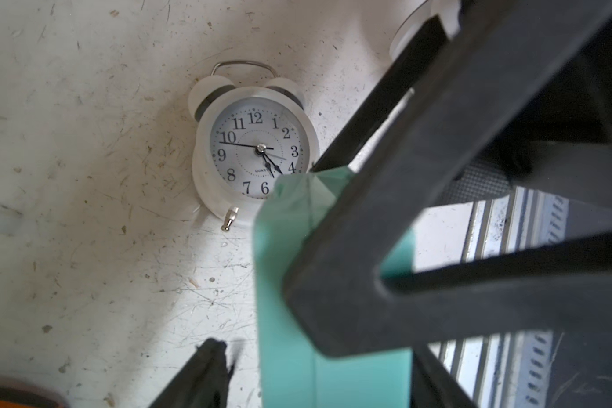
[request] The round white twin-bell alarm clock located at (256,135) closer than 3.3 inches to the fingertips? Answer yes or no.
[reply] no
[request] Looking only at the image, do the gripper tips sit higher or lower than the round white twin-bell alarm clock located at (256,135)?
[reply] lower
